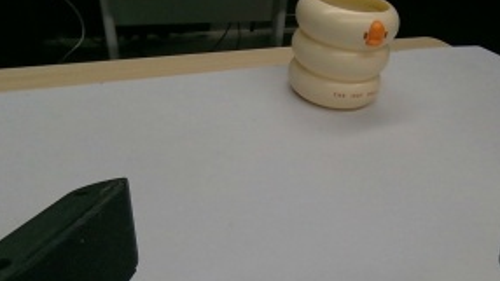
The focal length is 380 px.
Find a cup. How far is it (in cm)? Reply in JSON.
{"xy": [347, 18], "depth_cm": 34.2}
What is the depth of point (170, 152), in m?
0.31
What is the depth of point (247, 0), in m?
1.70
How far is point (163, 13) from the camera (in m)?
1.55
